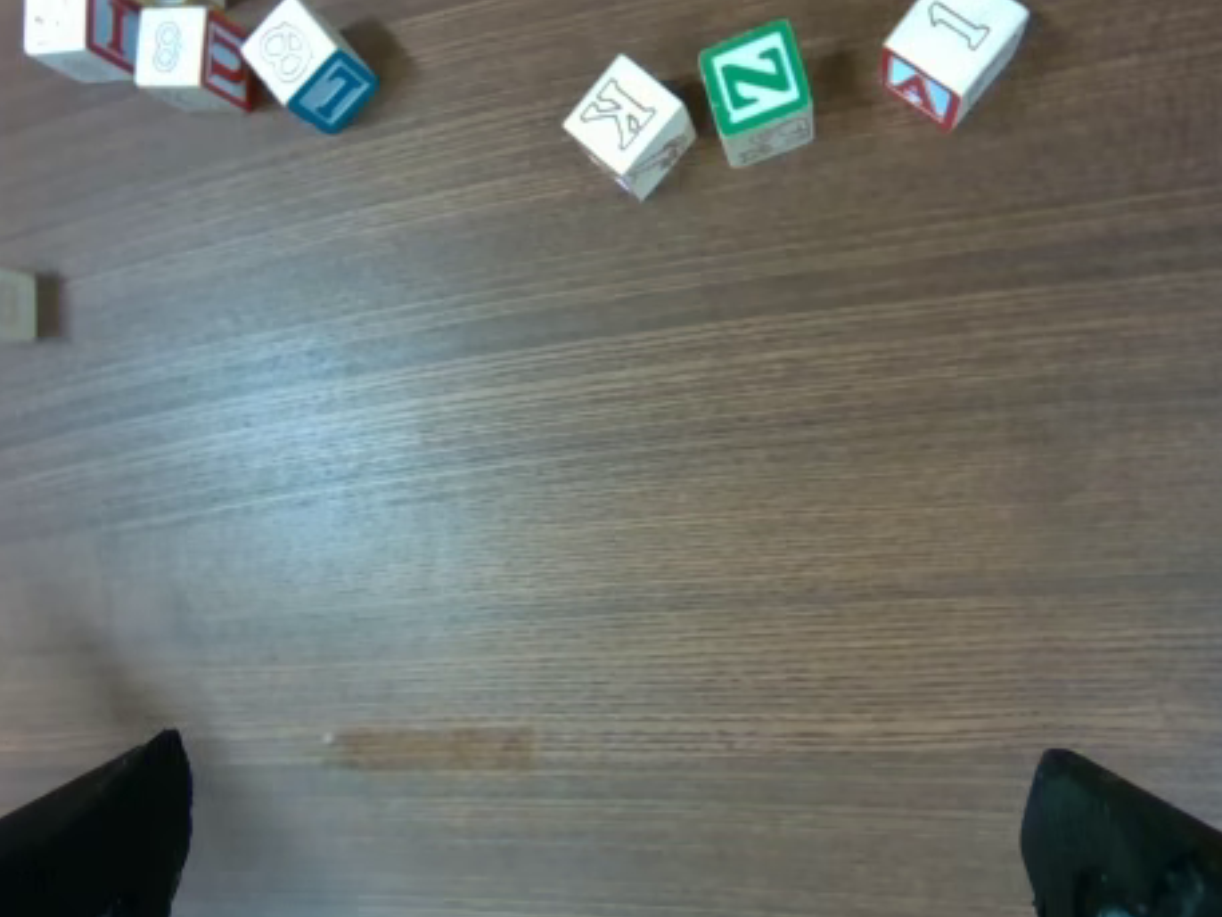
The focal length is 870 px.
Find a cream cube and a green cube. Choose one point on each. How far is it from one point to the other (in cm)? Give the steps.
Cream cube: pixel (629, 118), depth ≈ 28.0 cm
Green cube: pixel (755, 65), depth ≈ 27.0 cm
Difference across the image ≈ 4.1 cm
Depth difference = 28.0 − 27.0 = 1.0 cm
Straight-line distance = √(difference across the image² + depth difference²) = √(4.1² + 1.0²) = 4.2 cm
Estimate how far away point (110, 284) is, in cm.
36.9
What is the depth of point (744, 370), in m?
0.301
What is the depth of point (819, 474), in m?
0.295
